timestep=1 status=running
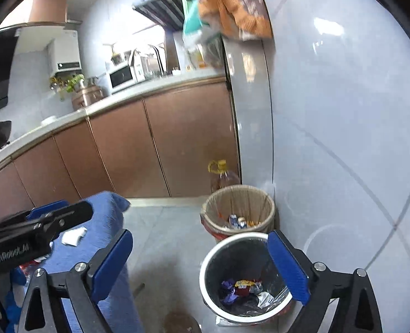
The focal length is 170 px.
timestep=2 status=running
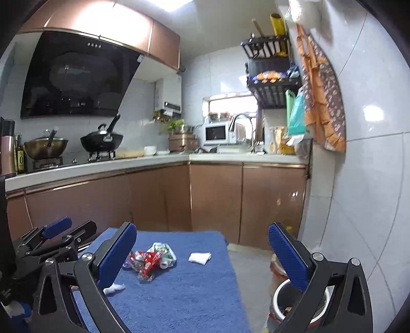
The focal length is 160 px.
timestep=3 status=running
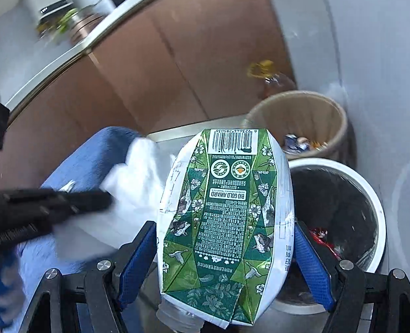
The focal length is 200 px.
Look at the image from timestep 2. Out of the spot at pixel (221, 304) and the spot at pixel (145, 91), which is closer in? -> The spot at pixel (221, 304).
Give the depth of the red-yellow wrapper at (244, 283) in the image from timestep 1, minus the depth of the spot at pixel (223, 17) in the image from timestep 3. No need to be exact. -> -6 inches.
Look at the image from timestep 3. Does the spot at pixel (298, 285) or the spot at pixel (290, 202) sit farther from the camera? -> The spot at pixel (298, 285).
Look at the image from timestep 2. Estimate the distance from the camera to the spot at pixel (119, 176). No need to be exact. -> 29 inches.
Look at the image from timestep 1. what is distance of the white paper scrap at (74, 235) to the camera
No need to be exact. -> 12 inches.
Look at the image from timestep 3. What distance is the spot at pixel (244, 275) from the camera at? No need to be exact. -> 3 inches.
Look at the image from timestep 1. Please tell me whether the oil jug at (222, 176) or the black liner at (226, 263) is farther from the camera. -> The oil jug.
